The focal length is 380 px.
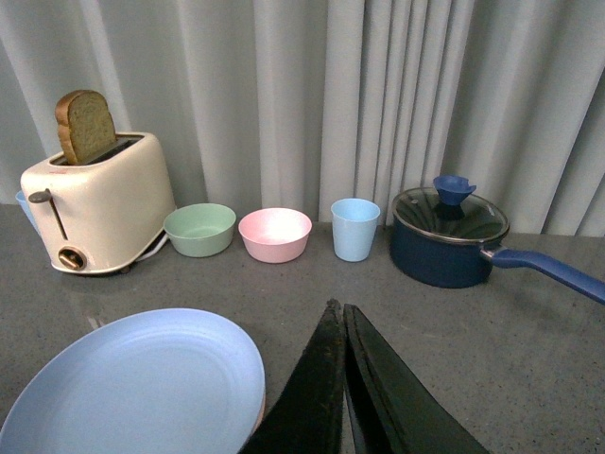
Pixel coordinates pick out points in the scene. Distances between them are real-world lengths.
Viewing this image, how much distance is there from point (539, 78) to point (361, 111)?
0.928 feet

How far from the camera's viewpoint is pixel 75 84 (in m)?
0.636

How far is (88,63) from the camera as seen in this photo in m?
0.620

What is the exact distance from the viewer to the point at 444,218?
0.547 meters

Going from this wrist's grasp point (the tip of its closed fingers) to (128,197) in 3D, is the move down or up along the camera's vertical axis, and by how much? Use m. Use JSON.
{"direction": "up", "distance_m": 0.072}

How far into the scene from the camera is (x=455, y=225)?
53.3cm

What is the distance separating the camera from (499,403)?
1.255 ft

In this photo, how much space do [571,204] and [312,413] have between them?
77.7 centimetres

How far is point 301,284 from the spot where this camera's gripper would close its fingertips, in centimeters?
45.4

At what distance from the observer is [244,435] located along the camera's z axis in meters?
0.329

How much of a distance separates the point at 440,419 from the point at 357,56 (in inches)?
22.14

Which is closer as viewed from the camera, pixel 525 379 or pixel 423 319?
pixel 525 379

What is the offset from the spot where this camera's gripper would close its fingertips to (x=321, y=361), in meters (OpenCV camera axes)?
(-0.004, 0.003, -0.026)

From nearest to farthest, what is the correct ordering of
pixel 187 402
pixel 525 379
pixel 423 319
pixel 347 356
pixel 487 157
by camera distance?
pixel 347 356 < pixel 187 402 < pixel 525 379 < pixel 423 319 < pixel 487 157

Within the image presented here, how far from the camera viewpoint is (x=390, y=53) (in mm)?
542

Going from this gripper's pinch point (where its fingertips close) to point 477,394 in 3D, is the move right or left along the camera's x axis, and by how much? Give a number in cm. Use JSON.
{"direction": "right", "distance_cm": 17.5}

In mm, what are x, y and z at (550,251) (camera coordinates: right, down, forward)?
(429, 34, 645)

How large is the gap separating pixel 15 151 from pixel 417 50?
0.725 m

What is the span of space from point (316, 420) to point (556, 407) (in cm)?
43.8

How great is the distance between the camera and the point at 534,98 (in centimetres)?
60.4

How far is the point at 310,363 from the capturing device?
7.4 centimetres

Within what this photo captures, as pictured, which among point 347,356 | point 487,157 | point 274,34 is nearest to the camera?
point 347,356

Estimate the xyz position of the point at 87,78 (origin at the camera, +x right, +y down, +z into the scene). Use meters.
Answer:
(-0.366, -0.261, 0.634)

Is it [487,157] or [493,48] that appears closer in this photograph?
[493,48]

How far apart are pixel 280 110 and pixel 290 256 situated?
23.2 cm

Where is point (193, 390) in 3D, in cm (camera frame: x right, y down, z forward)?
(-11.1, 16.0, 37.8)

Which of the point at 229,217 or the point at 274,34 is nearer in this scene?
the point at 274,34
